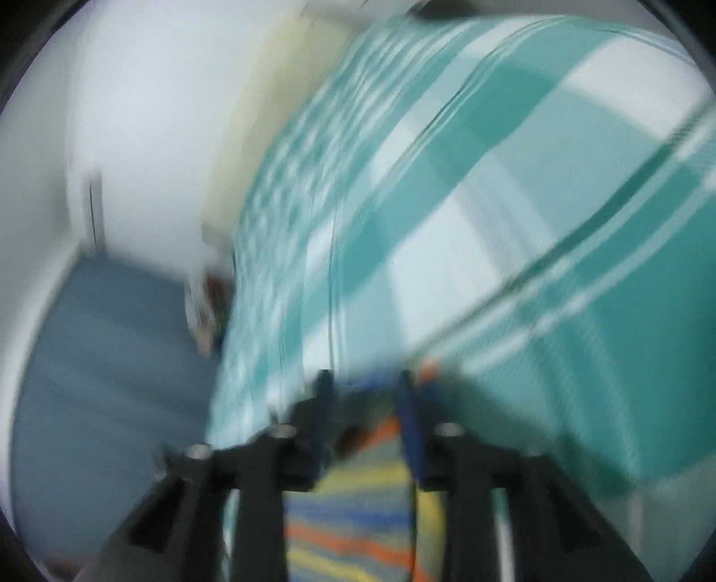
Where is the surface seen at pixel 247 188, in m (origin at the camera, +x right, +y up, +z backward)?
(-0.678, 0.704, -1.411)

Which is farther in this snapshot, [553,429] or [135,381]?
[135,381]

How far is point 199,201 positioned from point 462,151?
2.045m

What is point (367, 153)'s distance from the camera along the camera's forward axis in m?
0.332

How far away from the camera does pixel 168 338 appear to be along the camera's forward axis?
6.143ft

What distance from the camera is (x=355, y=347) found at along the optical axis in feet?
0.716

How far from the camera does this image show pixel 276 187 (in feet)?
3.886

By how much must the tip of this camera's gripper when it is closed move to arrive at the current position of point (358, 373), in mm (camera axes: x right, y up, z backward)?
(-4, -13, -74)

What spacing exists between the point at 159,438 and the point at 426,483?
7.379ft

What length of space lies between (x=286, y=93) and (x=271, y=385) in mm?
1330

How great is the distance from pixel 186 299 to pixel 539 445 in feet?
8.373

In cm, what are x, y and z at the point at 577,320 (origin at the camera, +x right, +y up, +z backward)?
(8.0, -0.5, -7.9)

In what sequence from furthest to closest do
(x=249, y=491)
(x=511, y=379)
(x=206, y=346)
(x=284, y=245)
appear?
(x=206, y=346) → (x=284, y=245) → (x=511, y=379) → (x=249, y=491)

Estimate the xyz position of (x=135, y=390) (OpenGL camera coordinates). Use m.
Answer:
(-1.742, -0.635, -1.498)

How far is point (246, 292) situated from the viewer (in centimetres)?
128.6

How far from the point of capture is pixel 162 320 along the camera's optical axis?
1910 millimetres

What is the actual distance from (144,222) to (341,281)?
2.392 m

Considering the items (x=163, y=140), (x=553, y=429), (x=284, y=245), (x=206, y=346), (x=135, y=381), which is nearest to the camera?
(x=553, y=429)

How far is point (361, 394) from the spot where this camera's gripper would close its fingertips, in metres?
0.058

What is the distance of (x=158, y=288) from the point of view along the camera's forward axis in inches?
80.25

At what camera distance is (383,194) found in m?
0.246

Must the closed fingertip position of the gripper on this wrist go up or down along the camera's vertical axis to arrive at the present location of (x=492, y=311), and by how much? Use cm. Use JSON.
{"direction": "up", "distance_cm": 3.5}

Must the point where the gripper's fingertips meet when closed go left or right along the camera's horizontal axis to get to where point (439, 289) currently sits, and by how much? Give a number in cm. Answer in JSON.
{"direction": "right", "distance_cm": 4.2}

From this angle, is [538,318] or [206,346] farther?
[206,346]

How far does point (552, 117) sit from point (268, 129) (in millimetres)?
1461

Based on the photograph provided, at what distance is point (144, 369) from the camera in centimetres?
162.0

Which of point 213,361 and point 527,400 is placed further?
point 213,361
